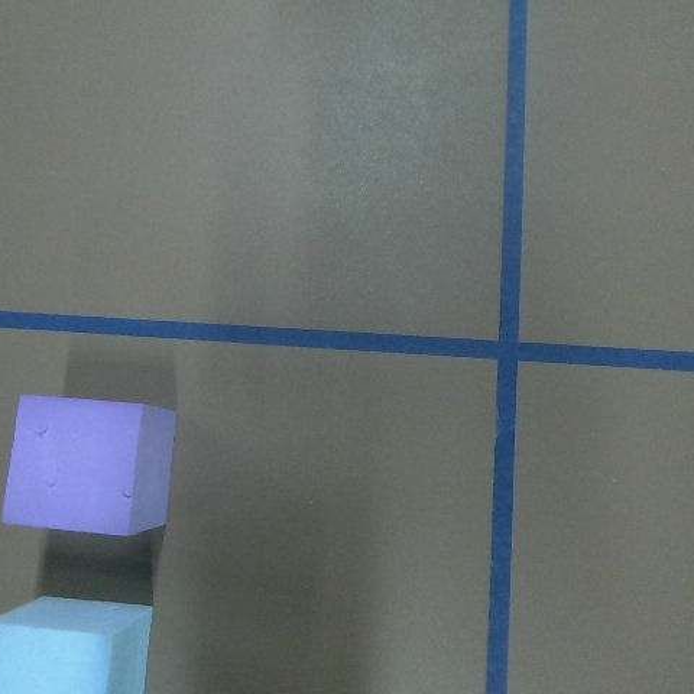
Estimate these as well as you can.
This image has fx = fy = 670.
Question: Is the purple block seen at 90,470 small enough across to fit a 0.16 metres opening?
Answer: Yes.

